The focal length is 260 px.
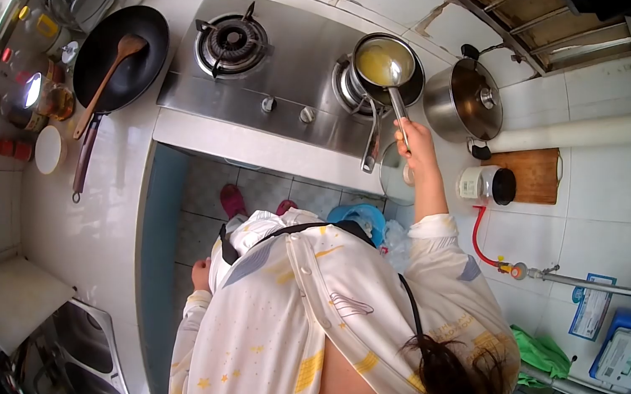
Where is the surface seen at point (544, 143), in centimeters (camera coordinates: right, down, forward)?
(70.5, -15.3, 55.1)

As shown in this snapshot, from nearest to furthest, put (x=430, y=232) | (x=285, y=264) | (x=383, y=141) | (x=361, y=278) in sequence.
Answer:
1. (x=361, y=278)
2. (x=285, y=264)
3. (x=430, y=232)
4. (x=383, y=141)

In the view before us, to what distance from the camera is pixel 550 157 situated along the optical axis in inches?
21.84

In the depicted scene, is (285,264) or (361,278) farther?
(285,264)

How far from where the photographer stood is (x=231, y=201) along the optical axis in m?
1.295

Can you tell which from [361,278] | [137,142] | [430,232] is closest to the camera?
[361,278]

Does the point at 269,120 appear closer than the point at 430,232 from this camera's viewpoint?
No

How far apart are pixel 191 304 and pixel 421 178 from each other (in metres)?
0.516

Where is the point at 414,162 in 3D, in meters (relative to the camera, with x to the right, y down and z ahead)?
(0.188, -0.064, 0.464)

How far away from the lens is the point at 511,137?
0.636 meters

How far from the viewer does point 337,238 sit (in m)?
0.415

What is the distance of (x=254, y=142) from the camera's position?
62.6cm

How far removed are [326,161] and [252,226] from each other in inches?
11.19

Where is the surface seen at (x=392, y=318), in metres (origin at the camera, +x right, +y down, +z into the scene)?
(0.081, 0.134, 0.249)

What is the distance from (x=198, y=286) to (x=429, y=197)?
542 millimetres

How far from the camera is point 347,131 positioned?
79.4 centimetres

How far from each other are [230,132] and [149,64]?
31.2cm

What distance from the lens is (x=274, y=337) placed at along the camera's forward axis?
0.231 m

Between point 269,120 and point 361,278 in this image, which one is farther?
point 269,120

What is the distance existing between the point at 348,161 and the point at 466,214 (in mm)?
527

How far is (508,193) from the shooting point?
654 mm

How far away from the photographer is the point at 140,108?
1.700 feet

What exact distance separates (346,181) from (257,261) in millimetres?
418
